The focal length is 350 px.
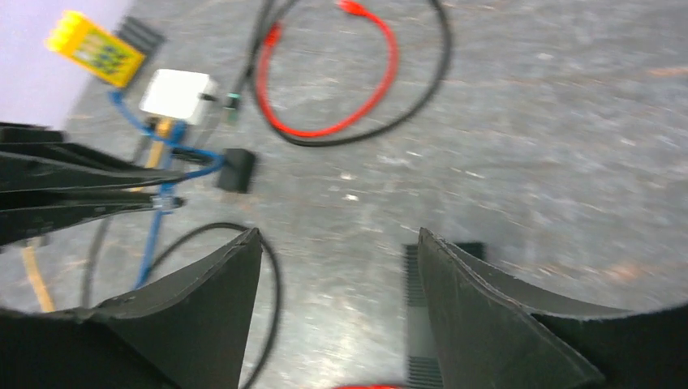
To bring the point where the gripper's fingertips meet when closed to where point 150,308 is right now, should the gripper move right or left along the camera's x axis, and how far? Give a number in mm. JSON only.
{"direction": "left", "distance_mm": 36}

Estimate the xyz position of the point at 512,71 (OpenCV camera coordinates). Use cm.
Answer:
(16.3, -11.9, 33.4)

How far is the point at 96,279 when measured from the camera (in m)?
0.482

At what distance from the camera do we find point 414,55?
38.2cm

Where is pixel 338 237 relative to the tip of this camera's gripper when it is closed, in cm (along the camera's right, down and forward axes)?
(-0.3, 2.5, 20.5)

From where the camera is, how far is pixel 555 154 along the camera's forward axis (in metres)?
0.298

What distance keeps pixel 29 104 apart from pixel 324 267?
65.0 cm

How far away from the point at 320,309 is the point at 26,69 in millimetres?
680

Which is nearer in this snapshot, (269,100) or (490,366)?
(490,366)

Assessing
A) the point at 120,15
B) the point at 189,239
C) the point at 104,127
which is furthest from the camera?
the point at 120,15

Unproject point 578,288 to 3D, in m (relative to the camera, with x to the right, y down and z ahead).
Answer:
(0.180, 0.070, 0.265)

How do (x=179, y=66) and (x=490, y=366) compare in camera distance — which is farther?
(x=179, y=66)

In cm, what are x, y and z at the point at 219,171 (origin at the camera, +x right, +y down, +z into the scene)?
(-14.7, -2.9, 42.0)

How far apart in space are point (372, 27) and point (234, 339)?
1.309ft

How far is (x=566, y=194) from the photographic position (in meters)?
0.286

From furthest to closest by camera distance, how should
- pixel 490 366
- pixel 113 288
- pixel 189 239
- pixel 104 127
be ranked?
pixel 104 127, pixel 113 288, pixel 189 239, pixel 490 366

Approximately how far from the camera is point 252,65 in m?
0.478

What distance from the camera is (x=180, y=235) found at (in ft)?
1.450

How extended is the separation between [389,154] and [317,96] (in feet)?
0.409

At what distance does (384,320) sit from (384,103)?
0.222m

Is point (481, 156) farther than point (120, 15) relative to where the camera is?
No

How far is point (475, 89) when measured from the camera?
34.3 cm

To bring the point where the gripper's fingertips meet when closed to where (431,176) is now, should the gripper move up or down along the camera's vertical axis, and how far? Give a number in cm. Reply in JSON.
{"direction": "up", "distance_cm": 3.6}

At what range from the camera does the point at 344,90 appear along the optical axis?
406 millimetres

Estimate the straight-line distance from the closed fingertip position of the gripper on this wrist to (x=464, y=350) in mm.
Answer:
70

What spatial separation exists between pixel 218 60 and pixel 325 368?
1.440ft

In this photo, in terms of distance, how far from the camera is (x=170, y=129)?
50.6 cm
